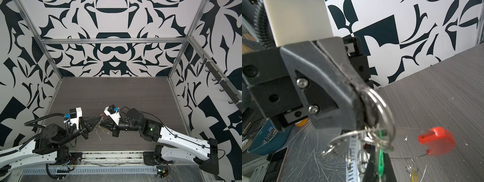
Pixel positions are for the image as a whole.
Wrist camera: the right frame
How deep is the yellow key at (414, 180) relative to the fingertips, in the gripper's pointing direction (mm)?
About 131 millimeters.
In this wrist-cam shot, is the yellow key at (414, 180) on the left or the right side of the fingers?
Right.
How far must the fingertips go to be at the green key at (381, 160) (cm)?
About 1.4 centimeters.
